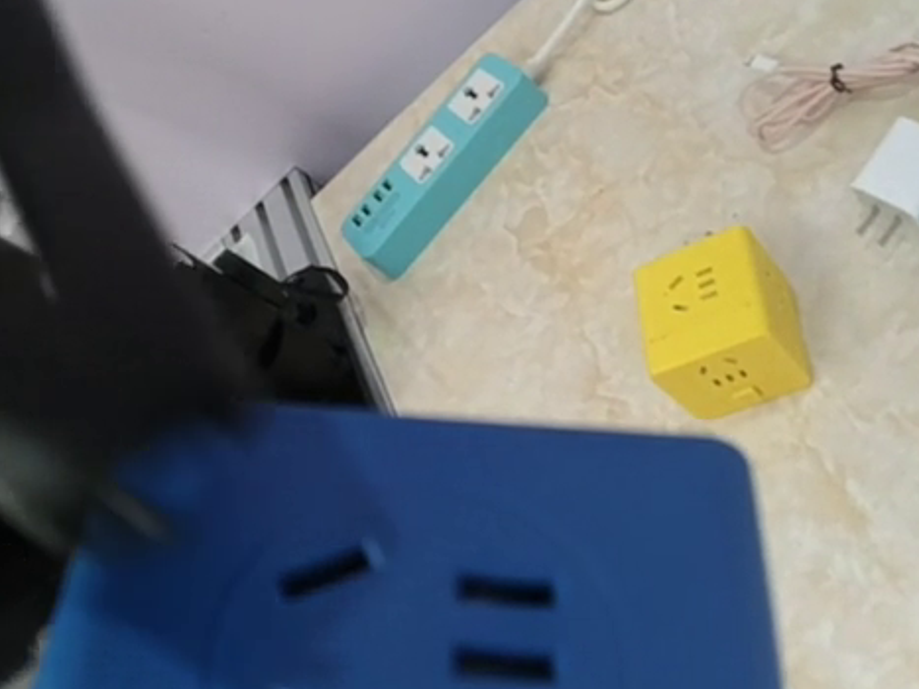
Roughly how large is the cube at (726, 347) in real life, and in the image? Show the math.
Actual span ≈ 8.0 cm
Edge pixels: (693, 246), (747, 408)
Span in pixels = √((747 − 693)² + (408 − 246)²) = 171 px
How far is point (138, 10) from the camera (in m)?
0.68
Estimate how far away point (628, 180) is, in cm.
56.1
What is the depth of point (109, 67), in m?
0.71
